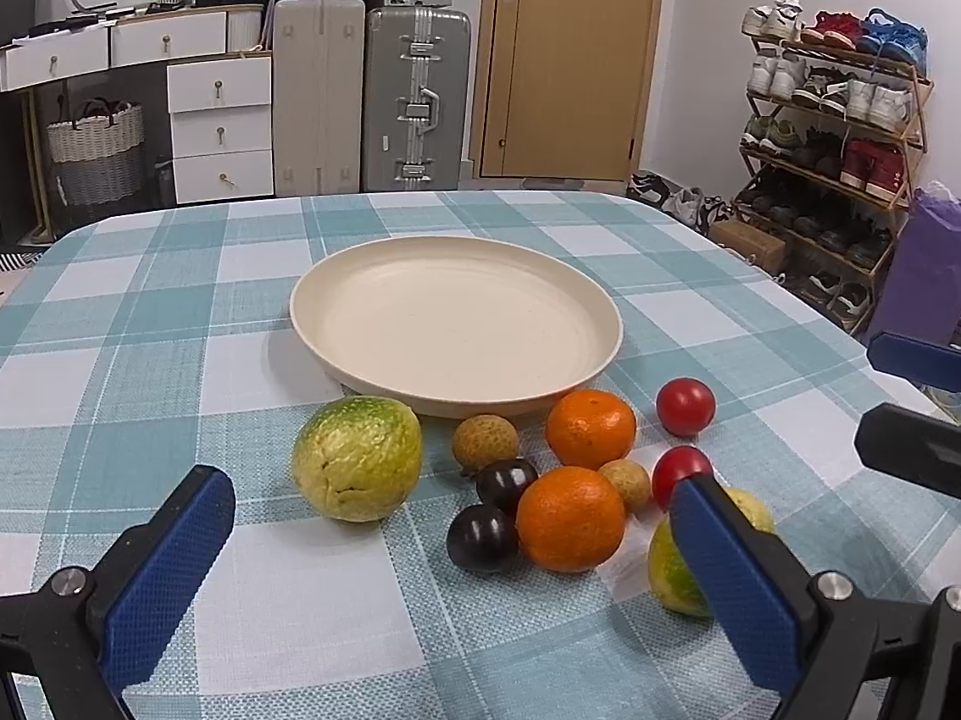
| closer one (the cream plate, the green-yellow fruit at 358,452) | green-yellow fruit |
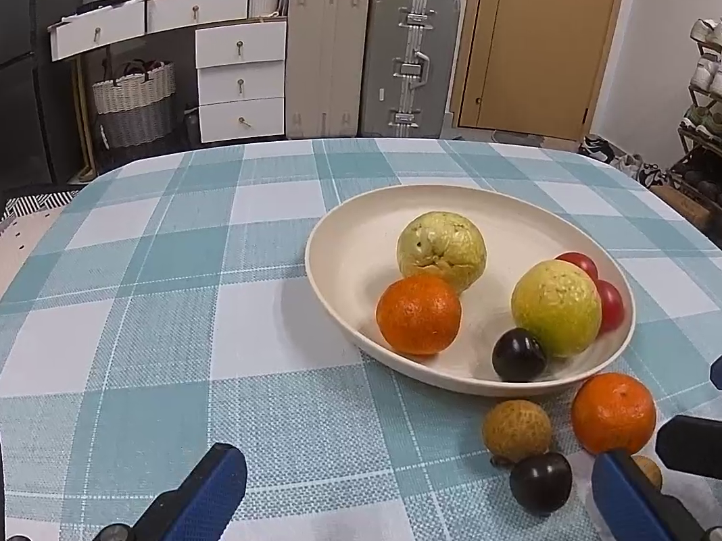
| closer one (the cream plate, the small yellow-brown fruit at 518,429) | small yellow-brown fruit |
